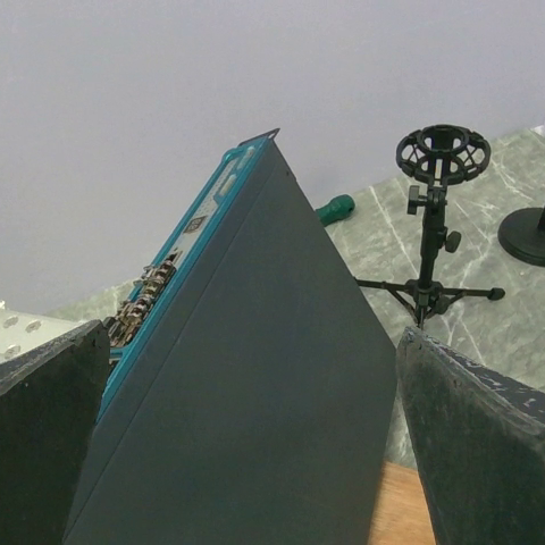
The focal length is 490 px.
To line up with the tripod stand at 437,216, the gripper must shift right.
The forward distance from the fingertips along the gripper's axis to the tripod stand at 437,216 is 26 cm.
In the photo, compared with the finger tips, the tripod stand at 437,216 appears higher.
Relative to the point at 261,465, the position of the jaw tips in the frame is higher.
